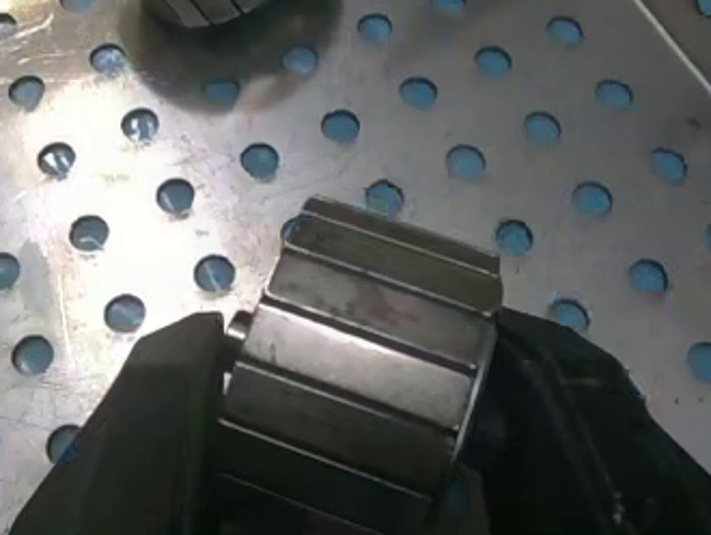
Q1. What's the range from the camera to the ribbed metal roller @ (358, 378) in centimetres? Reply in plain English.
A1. It's roughly 9.0cm from the lens.

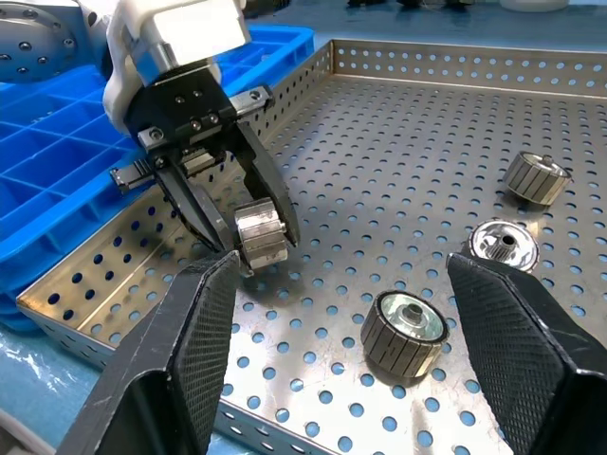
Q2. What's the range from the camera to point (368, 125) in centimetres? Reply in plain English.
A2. It's roughly 34.3cm from the lens.

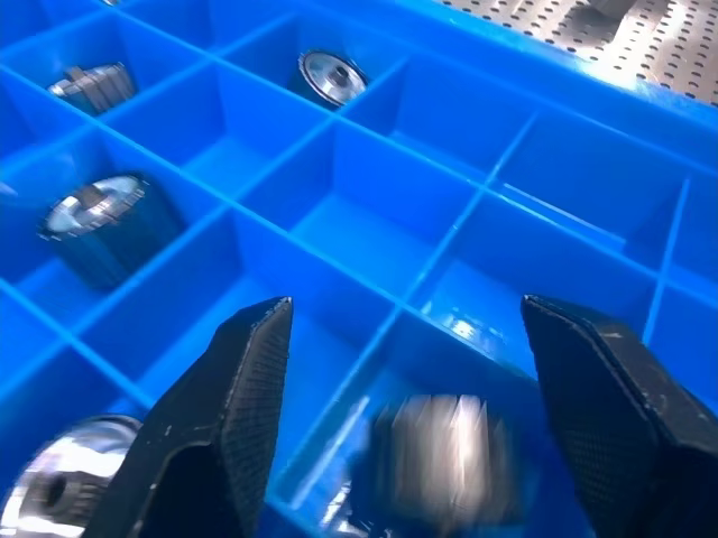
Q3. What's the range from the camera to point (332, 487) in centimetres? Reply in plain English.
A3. It's roughly 11.3cm from the lens.

